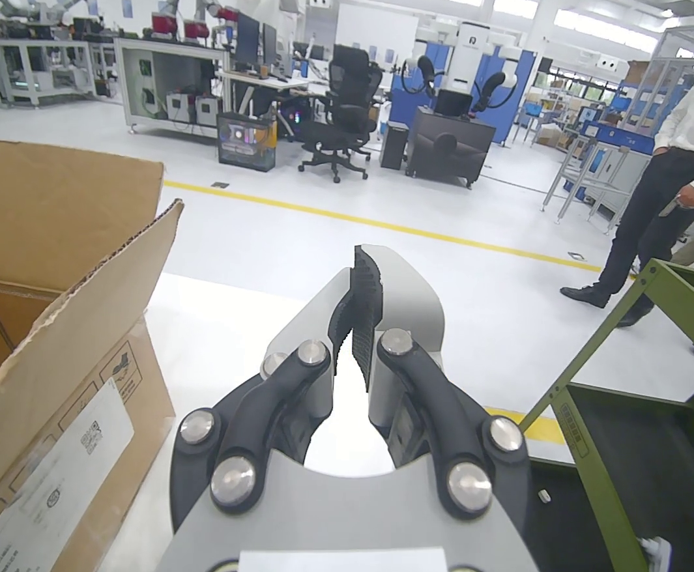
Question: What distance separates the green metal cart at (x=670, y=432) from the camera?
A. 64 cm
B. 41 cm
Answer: A.

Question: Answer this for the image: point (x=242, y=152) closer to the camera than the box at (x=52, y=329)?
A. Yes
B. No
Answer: B.

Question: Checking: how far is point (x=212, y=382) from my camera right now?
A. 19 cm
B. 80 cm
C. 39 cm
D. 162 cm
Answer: C.

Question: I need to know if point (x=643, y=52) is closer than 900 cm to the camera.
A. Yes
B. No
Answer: A.

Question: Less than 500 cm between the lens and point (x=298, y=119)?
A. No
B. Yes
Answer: B.

